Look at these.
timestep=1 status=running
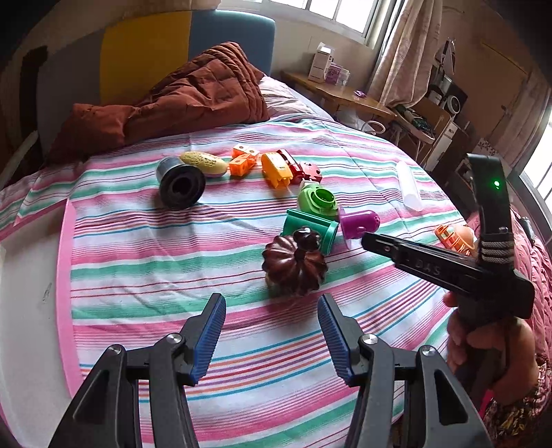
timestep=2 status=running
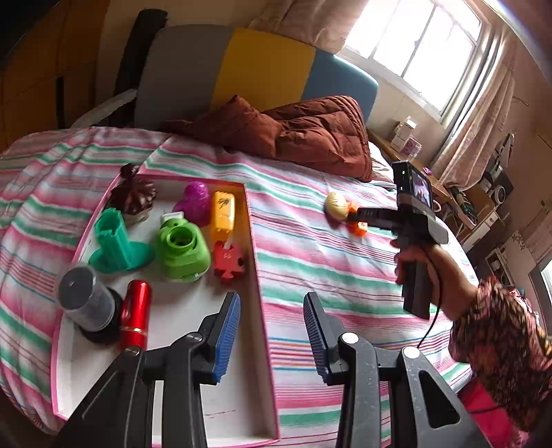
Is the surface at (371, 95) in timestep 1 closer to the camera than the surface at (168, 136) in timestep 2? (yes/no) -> no
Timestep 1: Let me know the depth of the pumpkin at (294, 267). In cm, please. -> 18.5
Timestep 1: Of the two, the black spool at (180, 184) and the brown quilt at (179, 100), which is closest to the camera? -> black spool
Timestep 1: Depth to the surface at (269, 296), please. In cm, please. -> 19.9
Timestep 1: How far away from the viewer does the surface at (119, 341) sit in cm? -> 13.6
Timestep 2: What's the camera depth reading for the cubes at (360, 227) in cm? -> 35.7
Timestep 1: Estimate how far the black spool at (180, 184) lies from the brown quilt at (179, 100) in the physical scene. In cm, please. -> 22.3
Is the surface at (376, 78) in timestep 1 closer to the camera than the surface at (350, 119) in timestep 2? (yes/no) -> no
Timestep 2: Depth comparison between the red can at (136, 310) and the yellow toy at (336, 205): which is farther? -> yellow toy
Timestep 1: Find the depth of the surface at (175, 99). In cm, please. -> 30.3
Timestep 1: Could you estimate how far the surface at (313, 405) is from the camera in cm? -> 13.9
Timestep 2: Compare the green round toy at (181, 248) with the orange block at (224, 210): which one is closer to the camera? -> green round toy
